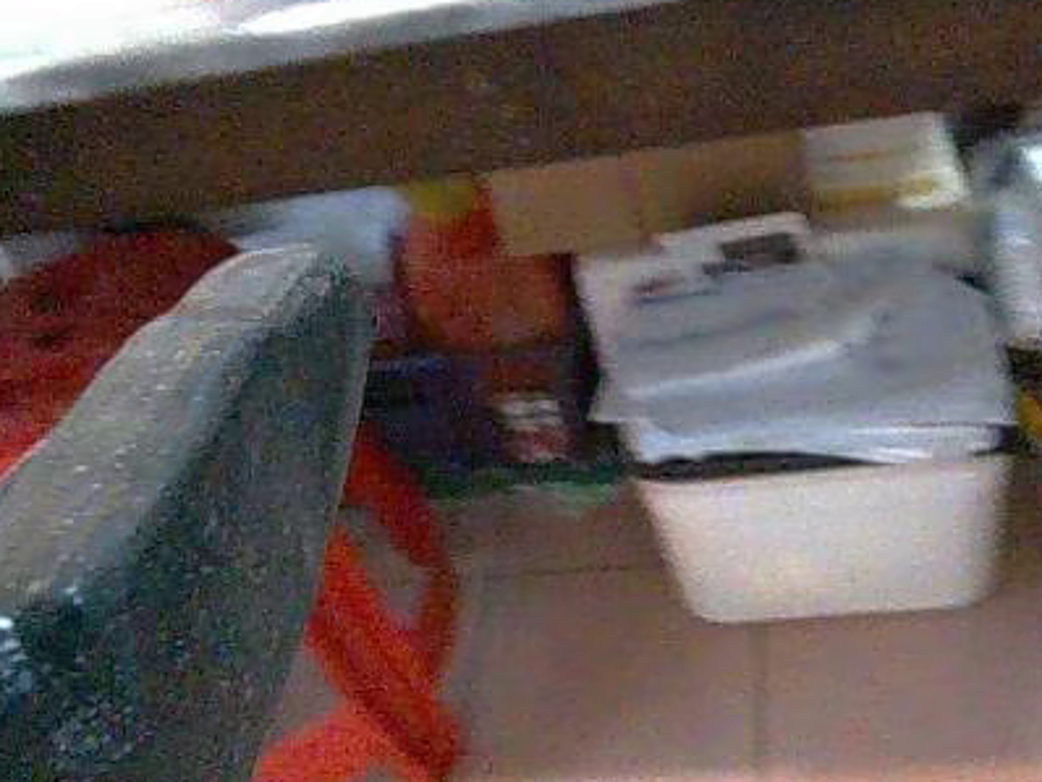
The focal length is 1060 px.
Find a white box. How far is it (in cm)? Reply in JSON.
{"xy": [854, 537], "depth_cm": 94.3}
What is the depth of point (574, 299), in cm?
112.9
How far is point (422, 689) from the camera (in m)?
0.908
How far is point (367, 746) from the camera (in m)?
0.883
